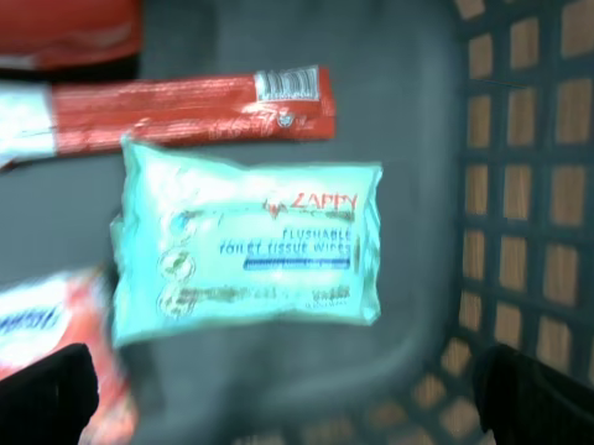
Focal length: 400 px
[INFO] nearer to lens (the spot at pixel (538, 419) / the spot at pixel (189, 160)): the spot at pixel (538, 419)
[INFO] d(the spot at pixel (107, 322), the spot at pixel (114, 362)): 1.8cm
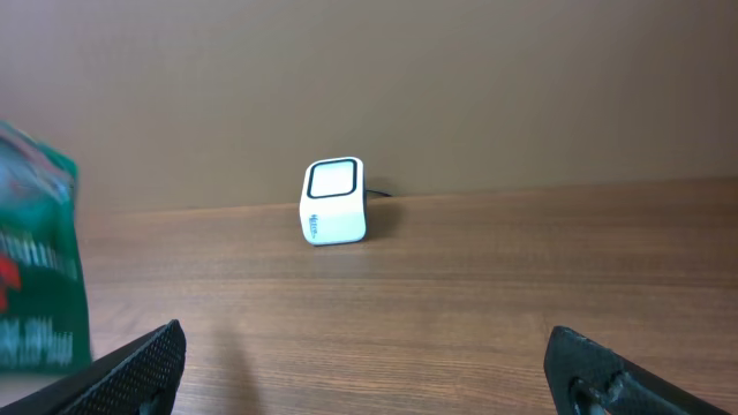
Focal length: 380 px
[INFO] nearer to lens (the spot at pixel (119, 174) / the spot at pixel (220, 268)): the spot at pixel (220, 268)
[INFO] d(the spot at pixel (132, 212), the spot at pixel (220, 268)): 39.7cm
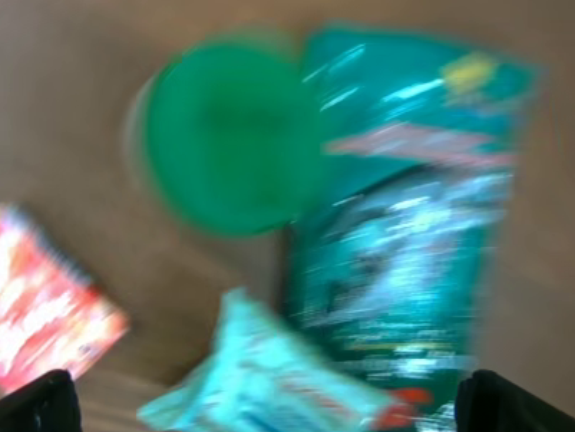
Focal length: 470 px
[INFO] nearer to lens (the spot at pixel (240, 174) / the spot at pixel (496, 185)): the spot at pixel (240, 174)
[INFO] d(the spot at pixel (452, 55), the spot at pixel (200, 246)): 17.2cm
